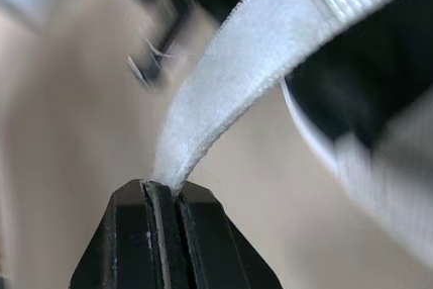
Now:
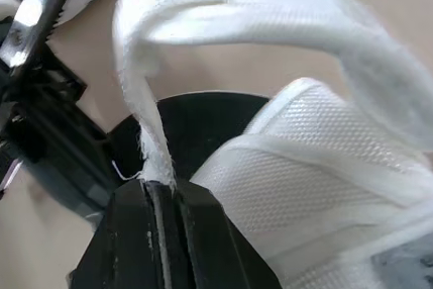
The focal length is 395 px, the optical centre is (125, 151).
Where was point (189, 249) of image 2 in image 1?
on the gripper
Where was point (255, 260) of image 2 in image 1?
on the gripper
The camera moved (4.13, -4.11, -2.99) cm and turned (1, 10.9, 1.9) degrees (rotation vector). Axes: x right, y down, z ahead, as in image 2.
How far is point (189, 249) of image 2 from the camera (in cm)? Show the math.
In image 1: it moves with the camera, so can't triangulate
Depth by eye ≈ 6.5 cm
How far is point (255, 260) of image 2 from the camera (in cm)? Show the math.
In image 1: it moves with the camera, so can't triangulate
Depth by eye ≈ 6.6 cm
